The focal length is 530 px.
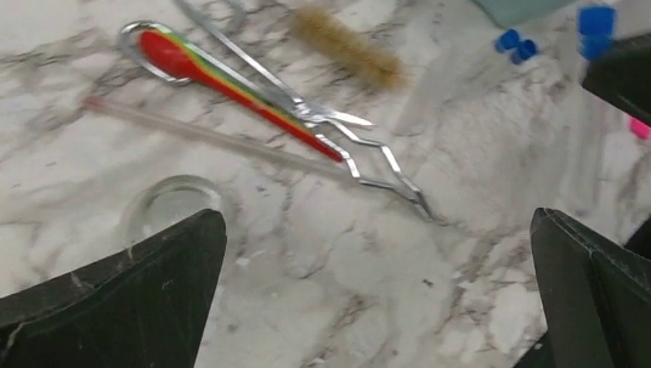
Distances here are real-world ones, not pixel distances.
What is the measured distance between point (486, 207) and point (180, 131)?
0.763 ft

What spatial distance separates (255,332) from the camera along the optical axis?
0.326 m

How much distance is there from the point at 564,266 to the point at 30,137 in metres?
0.284

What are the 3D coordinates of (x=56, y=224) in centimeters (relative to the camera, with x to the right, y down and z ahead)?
(-13.9, 2.0, 30.0)

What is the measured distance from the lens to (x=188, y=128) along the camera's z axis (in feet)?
1.081

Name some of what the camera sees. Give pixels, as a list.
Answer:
- beaker [175, 205]

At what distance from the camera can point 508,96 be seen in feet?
1.439

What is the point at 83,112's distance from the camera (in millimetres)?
315

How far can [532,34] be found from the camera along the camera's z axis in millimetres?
466

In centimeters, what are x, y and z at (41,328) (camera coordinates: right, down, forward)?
(-3.9, 2.0, 8.0)

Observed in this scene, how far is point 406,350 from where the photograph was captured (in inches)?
14.15

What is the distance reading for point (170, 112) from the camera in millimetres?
332

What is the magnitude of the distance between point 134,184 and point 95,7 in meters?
0.108

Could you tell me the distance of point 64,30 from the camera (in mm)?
319

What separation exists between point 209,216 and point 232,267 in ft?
0.626

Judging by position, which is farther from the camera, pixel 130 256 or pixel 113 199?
pixel 113 199

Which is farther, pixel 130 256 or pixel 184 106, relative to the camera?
pixel 184 106

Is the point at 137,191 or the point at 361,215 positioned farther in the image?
the point at 361,215
